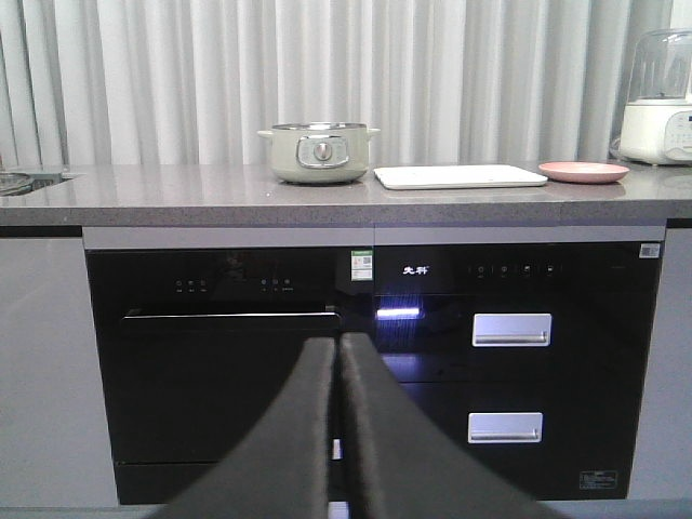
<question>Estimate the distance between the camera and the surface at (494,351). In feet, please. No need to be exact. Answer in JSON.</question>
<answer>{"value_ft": 4}</answer>
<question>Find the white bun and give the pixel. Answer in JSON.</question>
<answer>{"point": null}</answer>
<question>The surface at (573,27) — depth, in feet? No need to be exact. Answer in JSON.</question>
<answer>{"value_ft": 5}</answer>
